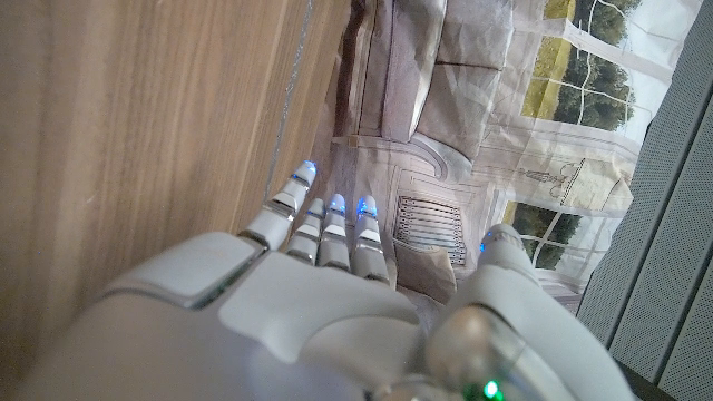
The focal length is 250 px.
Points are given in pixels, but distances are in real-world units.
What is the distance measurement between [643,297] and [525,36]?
1.274 m

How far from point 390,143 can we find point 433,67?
198mm

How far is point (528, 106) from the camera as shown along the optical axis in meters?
0.550

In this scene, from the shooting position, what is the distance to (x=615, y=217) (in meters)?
0.620

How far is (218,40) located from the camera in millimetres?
183

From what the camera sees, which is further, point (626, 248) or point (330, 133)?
point (626, 248)

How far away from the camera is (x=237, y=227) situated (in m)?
0.308

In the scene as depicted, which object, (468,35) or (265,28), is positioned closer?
(265,28)

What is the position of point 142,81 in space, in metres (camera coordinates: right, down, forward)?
(-0.117, -0.063, 0.134)

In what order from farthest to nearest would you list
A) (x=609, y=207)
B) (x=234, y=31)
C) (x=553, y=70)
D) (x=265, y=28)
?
1. (x=609, y=207)
2. (x=553, y=70)
3. (x=265, y=28)
4. (x=234, y=31)

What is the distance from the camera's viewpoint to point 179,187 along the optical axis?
18.6 cm

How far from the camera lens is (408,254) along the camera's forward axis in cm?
60.3

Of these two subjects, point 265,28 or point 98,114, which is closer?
point 98,114

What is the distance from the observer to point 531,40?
52.6cm

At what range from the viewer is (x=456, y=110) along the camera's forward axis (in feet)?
1.936

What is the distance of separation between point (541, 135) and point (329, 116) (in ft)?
1.586

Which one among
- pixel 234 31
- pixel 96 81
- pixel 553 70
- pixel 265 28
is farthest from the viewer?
pixel 553 70

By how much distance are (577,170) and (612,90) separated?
0.577ft

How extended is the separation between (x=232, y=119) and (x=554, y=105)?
0.638 m

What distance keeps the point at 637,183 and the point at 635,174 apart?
0.038 m

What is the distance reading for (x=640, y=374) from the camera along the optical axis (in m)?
1.054

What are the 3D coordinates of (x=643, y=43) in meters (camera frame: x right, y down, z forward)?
(0.672, -0.363, 0.594)

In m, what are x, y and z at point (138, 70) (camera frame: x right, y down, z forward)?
(-0.116, -0.067, 0.130)
